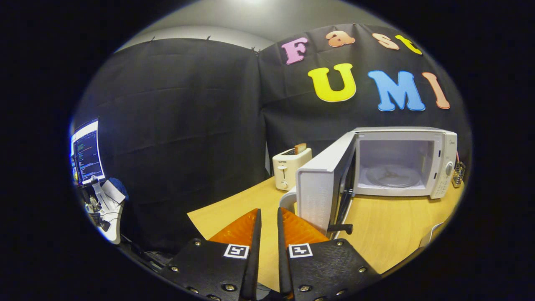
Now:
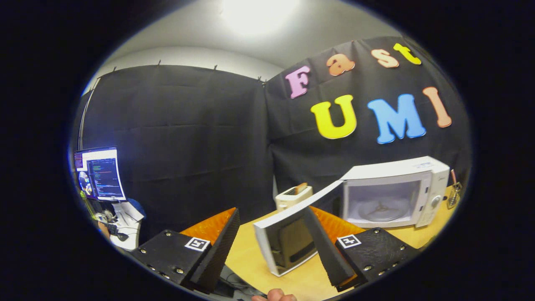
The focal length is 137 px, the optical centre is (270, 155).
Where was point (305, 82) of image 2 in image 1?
[302, 50]
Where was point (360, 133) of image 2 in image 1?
[359, 99]
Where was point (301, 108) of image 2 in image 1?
[297, 73]
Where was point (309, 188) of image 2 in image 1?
[309, 149]
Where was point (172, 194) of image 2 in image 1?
[155, 165]
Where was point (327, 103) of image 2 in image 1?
[326, 69]
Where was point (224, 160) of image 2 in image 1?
[212, 124]
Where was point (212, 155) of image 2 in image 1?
[200, 118]
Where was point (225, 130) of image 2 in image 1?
[215, 92]
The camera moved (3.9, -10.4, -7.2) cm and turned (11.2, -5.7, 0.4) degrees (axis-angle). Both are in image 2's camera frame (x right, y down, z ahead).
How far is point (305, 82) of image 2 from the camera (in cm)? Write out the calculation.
Same point in image 1: (302, 50)
Lens distortion: too large to triangulate
Estimated depth ≈ 92.8 cm
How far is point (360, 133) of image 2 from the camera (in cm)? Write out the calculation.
Same point in image 1: (359, 99)
Lens distortion: too large to triangulate
Estimated depth ≈ 67.4 cm
